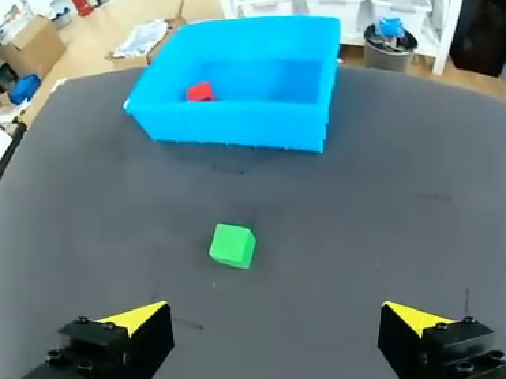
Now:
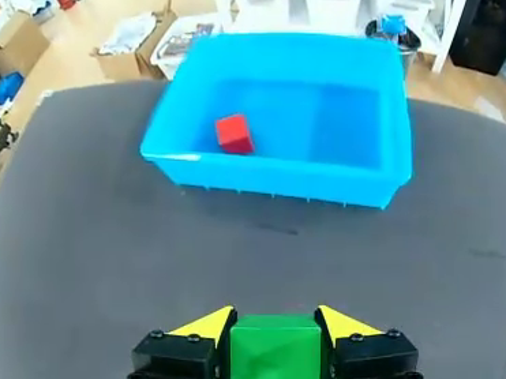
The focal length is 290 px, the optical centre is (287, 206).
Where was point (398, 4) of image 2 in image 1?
[396, 8]
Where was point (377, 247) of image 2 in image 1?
[316, 185]
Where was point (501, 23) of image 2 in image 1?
[500, 25]
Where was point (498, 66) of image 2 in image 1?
[499, 67]
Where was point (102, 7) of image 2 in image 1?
[119, 14]
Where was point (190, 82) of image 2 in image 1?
[171, 58]
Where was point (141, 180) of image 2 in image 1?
[128, 140]
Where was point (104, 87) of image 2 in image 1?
[108, 74]
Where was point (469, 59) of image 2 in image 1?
[470, 61]
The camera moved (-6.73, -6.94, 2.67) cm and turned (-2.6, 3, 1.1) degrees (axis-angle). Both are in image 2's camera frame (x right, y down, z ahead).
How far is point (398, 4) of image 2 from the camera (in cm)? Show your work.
Match in image 1: (396, 8)
Lens distortion: too large to triangulate
Depth ≈ 99.7 cm
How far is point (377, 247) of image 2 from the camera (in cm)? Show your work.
Match in image 1: (316, 185)
Lens distortion: small
Without the rotation = (316, 185) rotated by (2.6, -3, -1.1) degrees = (300, 171)
Shift in x = 300 - 377 = -77 px
Pixels from centre = 300 - 287 = 13 px
Depth = (focal length * move right - pixels from centre * move ahead) / shift = (290 * (-6.73) - 13 * 2.67) / (-77) = (-1951.7 - 34.71) / (-77) = -1986.41 / (-77) = 25.8 cm
